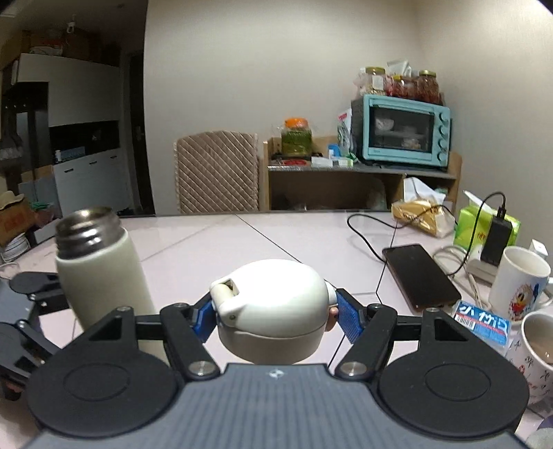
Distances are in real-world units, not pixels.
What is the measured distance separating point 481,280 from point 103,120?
10.641ft

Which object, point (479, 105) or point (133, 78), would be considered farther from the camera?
point (133, 78)

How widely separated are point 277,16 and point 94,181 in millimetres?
2347

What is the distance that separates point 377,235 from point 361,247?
74mm

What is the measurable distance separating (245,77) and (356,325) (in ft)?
4.504

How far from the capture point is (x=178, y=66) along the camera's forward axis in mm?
1136

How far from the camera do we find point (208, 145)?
1.188 metres

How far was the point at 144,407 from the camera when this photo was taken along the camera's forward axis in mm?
37

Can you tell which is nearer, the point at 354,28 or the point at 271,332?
the point at 271,332

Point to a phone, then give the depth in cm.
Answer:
(422, 276), 32.5 cm

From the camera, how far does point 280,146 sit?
1251 millimetres

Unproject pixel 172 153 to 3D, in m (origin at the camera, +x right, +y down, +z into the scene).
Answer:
(-0.603, -0.454, 1.338)

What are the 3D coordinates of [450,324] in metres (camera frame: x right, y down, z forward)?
(0.062, 0.033, 0.073)

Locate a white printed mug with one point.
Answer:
[518, 280]

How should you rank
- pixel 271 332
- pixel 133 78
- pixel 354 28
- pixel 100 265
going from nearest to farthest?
pixel 271 332 → pixel 100 265 → pixel 354 28 → pixel 133 78

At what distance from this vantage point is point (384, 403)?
4.1 centimetres

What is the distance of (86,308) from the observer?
0.418 ft

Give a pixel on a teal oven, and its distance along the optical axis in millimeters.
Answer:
[401,133], 1008 millimeters

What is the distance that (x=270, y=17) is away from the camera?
3.327 feet

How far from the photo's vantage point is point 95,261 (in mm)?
126

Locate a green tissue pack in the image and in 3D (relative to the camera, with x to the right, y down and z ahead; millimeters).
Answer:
(480, 228), at (362, -9, 355)

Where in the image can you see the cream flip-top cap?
(273,307)
